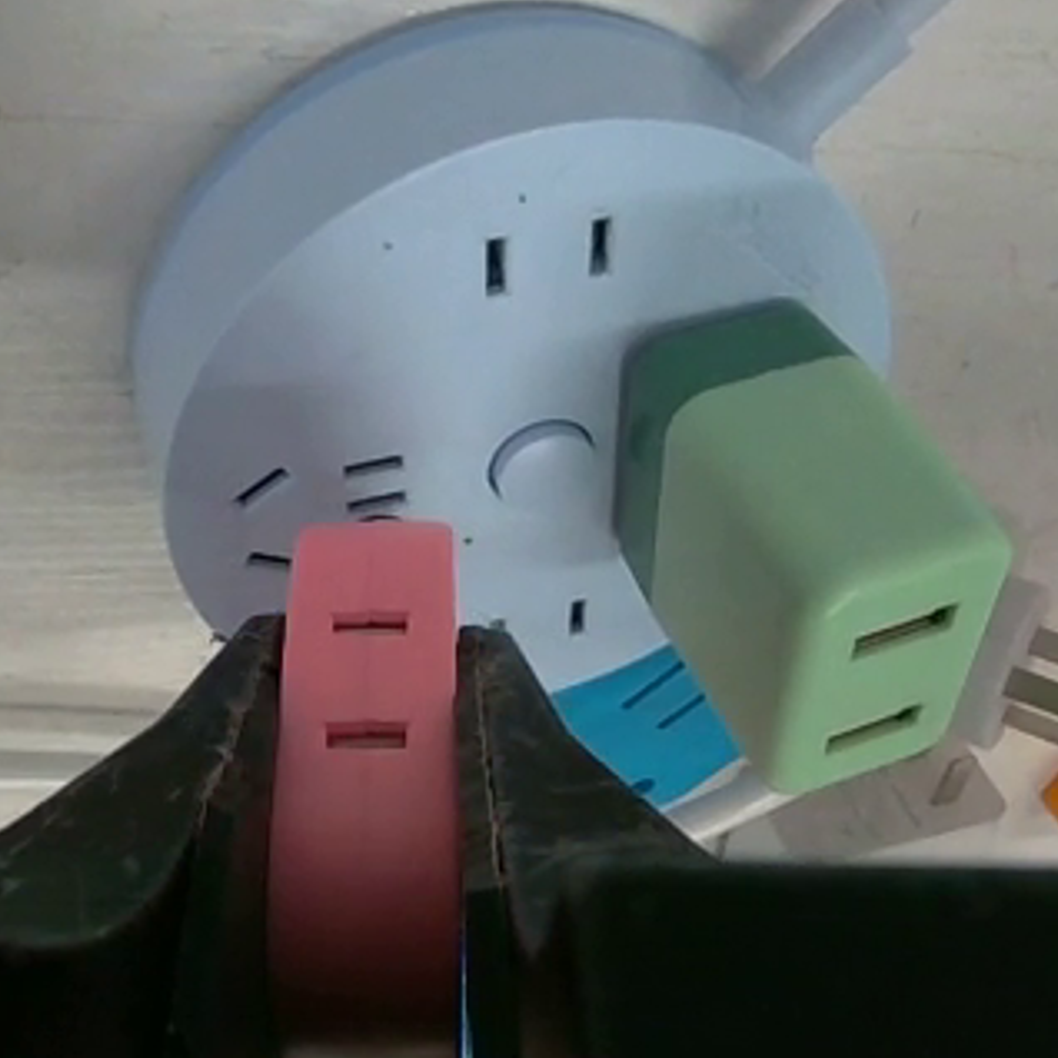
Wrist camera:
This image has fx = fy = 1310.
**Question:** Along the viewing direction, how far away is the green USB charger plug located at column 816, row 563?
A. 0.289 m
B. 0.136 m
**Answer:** B

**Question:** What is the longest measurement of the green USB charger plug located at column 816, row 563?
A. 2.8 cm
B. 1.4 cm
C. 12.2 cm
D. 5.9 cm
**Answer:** D

